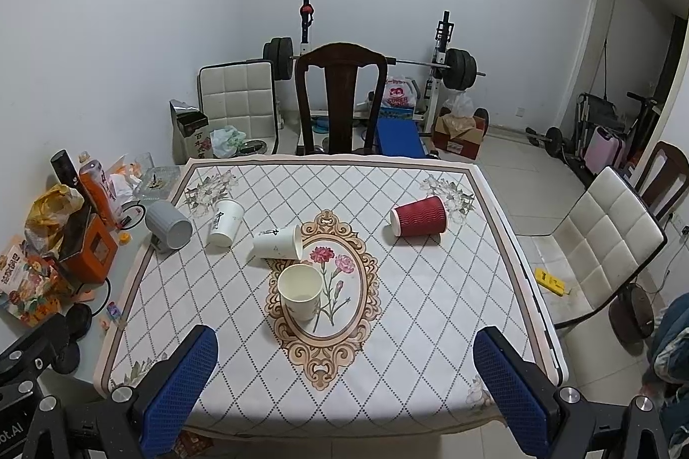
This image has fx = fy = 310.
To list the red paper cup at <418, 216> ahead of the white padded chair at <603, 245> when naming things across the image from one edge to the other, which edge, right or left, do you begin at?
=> left
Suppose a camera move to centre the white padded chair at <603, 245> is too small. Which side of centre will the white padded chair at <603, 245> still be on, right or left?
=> right
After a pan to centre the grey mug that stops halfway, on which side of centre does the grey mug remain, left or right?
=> left
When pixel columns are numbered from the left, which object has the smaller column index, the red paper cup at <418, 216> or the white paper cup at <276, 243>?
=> the white paper cup
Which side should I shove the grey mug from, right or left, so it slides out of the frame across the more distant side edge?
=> left
